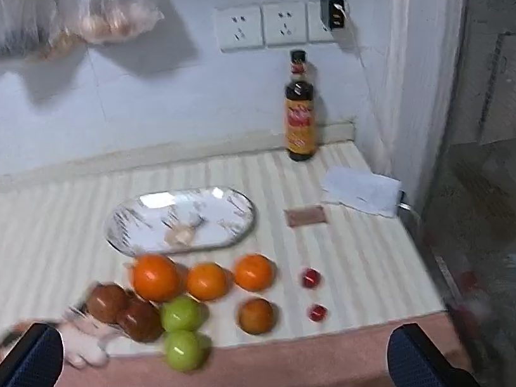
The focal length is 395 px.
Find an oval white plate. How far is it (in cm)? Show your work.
Position in the image: (180, 221)
Edges: (105, 228), (256, 215)
Apparent size = √((256 - 105)² + (228 - 215)²) = 152 px
Physical size ≈ 29.2 cm
Depth = focal length · physical size / apparent size = 395 · 29.2 / 152 = 75.9 cm
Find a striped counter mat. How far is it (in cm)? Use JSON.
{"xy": [51, 240], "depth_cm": 77.2}
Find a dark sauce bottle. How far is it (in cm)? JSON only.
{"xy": [301, 117], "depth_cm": 78.0}
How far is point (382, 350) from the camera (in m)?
0.518
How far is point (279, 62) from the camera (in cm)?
76.7
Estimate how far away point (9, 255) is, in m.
0.752
